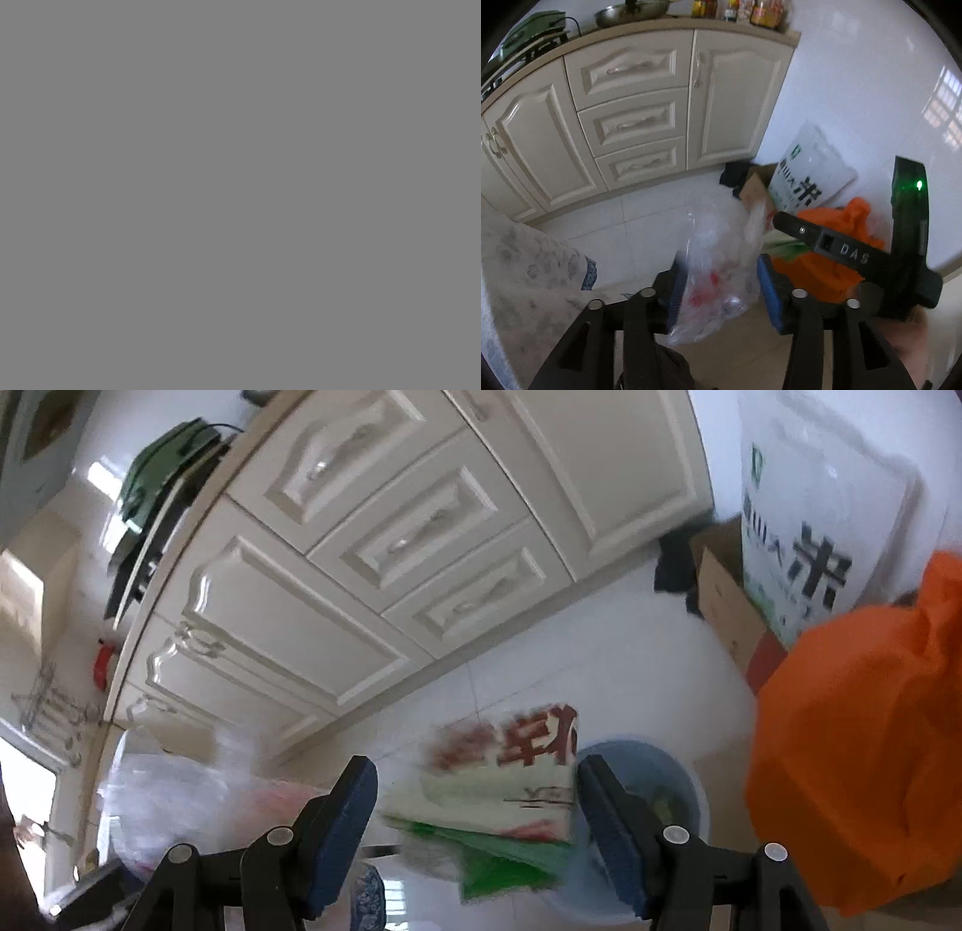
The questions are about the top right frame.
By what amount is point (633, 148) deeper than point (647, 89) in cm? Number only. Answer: 17
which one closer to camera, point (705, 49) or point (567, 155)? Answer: point (705, 49)
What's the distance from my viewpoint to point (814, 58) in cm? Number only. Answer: 47
